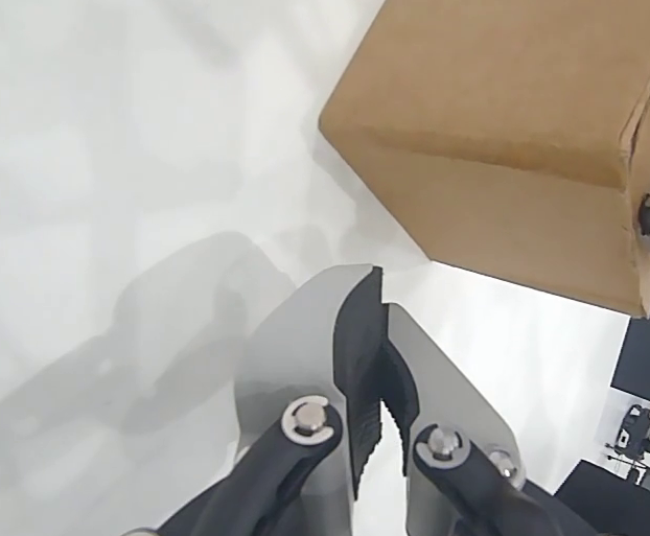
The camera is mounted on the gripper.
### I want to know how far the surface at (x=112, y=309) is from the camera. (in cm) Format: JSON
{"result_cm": 10.9}

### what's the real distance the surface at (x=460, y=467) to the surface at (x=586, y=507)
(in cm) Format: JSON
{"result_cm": 77.1}

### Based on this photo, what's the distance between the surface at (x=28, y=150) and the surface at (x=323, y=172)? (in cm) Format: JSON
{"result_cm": 7.3}

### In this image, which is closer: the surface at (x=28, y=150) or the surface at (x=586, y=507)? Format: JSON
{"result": "surface at (x=28, y=150)"}

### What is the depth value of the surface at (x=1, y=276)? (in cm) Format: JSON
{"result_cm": 9.3}

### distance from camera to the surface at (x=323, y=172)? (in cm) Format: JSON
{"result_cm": 14.5}

